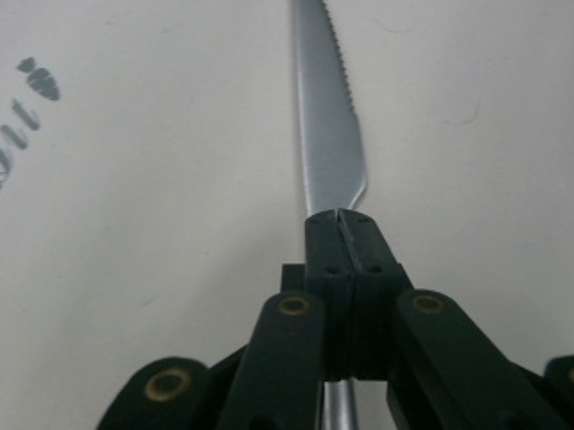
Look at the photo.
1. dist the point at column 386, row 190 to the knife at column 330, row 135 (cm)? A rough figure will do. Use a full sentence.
Going straight from the point at column 386, row 190 to the knife at column 330, row 135 covers 3 cm.
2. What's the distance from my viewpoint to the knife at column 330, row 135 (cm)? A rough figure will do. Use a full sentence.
In camera coordinates, the knife at column 330, row 135 has a depth of 14 cm.
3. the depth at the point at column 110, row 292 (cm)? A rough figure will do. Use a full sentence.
The point at column 110, row 292 appears at a camera distance of 13 cm.
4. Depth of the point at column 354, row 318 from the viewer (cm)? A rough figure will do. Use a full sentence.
The estimated depth of the point at column 354, row 318 from the camera is 8 cm.
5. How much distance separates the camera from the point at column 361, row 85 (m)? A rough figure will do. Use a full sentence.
The point at column 361, row 85 lies at roughly 0.14 m from the camera.
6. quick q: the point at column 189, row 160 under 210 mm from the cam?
yes
